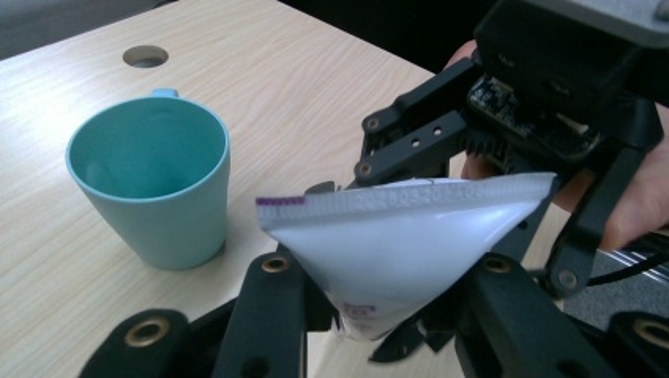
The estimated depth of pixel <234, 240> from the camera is 283 millimetres.
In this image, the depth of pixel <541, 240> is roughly 342 millimetres.
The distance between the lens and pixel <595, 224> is 113 millimetres.
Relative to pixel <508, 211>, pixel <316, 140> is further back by 309 millimetres.
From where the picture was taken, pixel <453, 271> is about 67 millimetres away.
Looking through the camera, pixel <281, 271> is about 73 millimetres away.
